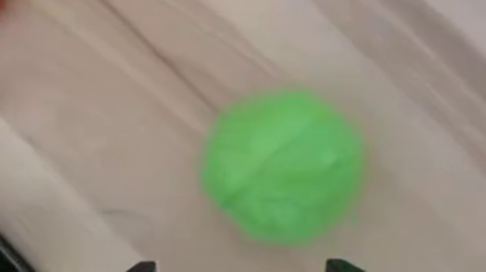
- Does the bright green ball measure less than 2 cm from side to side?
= no
